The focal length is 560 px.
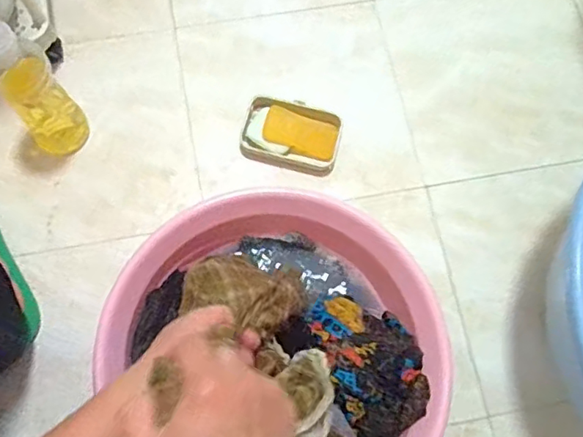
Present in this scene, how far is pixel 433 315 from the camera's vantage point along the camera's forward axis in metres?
0.583

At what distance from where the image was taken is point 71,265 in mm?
715

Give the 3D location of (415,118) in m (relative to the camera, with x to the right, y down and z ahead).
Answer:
(0.176, -0.143, 0.807)

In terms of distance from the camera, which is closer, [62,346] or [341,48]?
[62,346]

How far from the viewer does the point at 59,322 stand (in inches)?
27.37

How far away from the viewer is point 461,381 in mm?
699

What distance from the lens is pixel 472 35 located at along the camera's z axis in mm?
857

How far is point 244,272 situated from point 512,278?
0.393m

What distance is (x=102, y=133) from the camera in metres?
0.769

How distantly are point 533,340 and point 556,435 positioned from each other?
117 millimetres

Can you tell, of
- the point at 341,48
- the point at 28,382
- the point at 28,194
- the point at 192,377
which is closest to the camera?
the point at 192,377

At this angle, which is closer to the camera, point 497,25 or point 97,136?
point 97,136

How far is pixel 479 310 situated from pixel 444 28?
422 millimetres

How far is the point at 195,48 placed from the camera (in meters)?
0.804

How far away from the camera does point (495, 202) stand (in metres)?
0.778

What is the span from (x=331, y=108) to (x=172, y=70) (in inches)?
9.18

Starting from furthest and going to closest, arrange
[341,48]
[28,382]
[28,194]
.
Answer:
[341,48] → [28,194] → [28,382]

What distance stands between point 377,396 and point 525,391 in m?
0.272

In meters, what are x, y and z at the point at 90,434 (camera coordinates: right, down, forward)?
(-0.130, 0.139, 0.357)

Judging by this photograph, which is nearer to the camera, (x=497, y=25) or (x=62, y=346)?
(x=62, y=346)

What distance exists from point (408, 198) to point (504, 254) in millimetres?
146

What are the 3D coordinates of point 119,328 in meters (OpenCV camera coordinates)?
(-0.180, 0.115, 0.579)

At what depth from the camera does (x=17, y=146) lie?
2.447 feet
